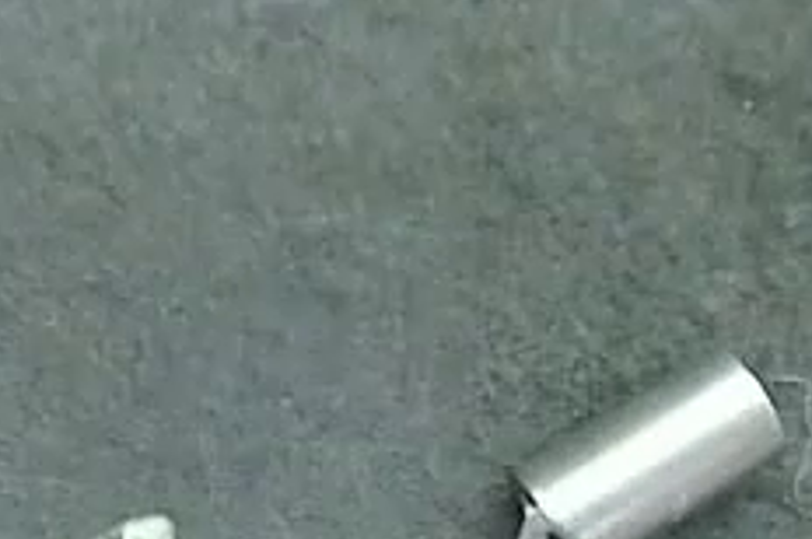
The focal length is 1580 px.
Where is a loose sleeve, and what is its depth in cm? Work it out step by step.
Location: (645, 453)
Endpoints: (625, 408), (683, 516)
Span in the image = sqrt((683 - 625)^2 + (516 - 408)^2) = 123 px
True span ≈ 1.6 cm
Depth = focal length * true span / span in the image = 1580 * 1.6 / 123 = 20.6 cm
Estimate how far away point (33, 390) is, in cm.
20.9
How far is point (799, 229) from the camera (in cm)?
21.8
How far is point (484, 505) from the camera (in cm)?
21.8
